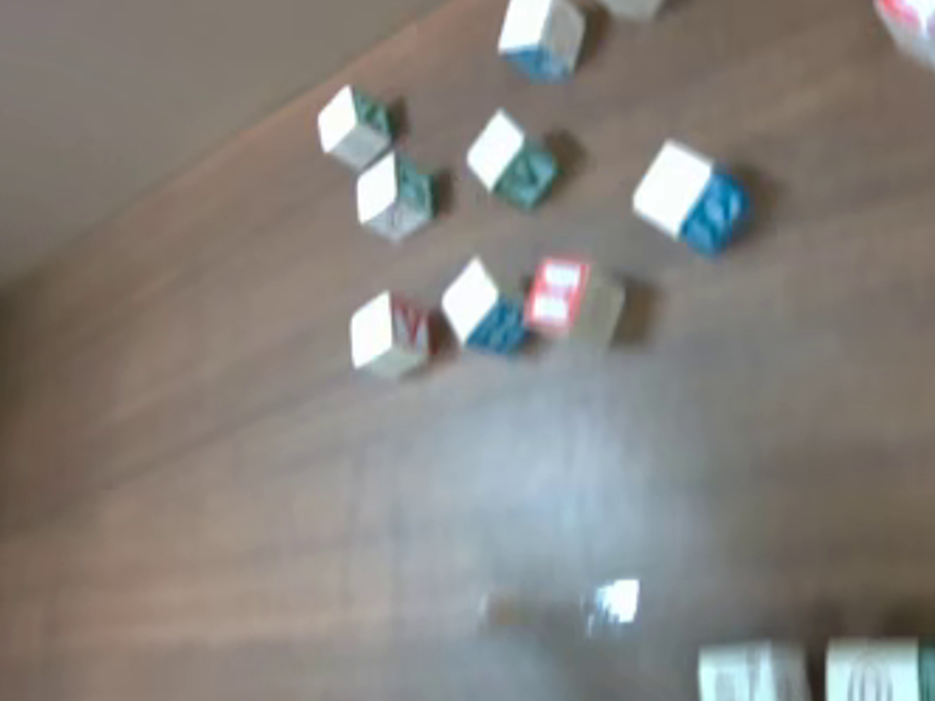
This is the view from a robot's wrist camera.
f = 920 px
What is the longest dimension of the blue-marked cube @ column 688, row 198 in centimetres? 4.4 centimeters
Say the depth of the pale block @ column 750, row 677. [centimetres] 31.2 centimeters
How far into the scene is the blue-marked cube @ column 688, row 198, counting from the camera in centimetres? 37.2 centimeters
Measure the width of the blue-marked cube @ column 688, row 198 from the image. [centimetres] 3.1 centimeters
